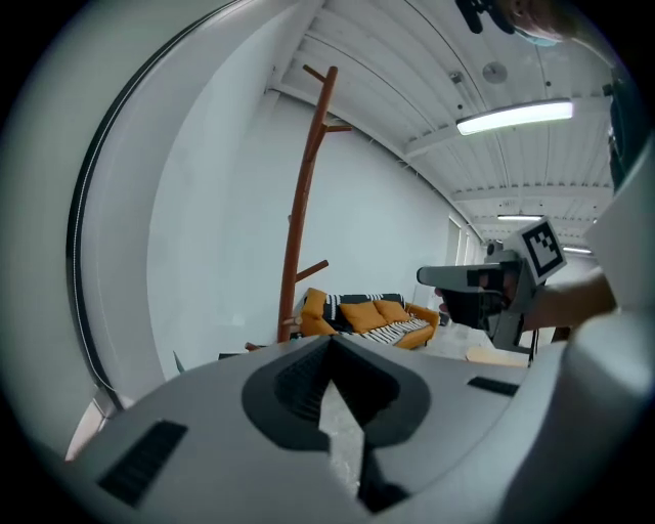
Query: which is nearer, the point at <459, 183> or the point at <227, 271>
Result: the point at <227, 271>
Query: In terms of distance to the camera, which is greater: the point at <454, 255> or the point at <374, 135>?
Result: the point at <454, 255>
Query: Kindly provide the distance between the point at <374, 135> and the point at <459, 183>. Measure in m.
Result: 1.97 m
